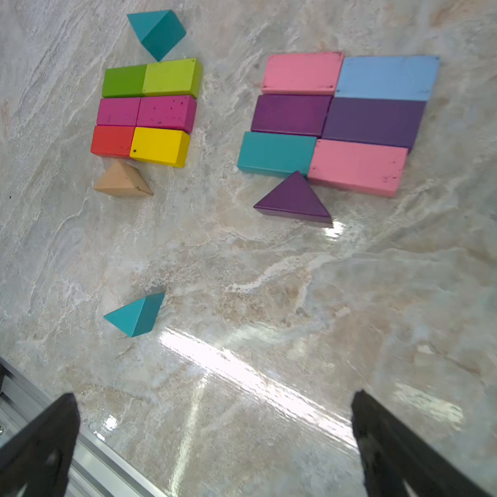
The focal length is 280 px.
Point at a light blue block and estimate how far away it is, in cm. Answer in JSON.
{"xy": [384, 78], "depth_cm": 20.2}
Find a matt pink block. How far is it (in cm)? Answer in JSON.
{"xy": [348, 166], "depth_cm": 20.7}
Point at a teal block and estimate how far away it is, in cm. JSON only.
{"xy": [274, 154], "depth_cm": 23.2}
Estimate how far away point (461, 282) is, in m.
0.186
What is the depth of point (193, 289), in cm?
27.0
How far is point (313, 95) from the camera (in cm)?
22.3
